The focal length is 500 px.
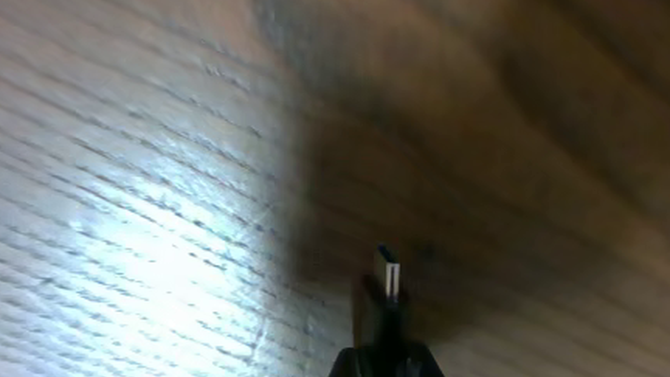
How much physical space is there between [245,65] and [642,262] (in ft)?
0.283

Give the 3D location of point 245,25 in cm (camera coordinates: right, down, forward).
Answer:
(-1.5, -2.7, 8.6)

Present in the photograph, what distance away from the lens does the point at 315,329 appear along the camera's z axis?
0.101 m

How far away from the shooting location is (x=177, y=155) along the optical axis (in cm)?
9.2

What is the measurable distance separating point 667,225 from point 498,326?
0.129 ft

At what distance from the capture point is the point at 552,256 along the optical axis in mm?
97

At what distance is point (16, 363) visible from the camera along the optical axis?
0.104 metres

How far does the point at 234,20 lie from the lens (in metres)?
0.086

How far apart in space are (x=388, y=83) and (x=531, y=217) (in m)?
0.038

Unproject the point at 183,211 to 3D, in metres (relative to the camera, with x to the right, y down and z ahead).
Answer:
(-0.028, 0.004, 0.095)

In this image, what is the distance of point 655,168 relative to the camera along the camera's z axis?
0.303 ft

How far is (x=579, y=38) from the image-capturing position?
86 millimetres

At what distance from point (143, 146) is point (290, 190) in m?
0.027

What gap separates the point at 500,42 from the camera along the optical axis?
3.40 inches

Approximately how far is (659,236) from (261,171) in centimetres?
8.0

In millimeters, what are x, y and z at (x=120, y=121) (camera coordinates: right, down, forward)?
(-37, -12, 91)

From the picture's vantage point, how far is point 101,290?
99mm

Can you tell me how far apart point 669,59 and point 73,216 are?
0.112 metres
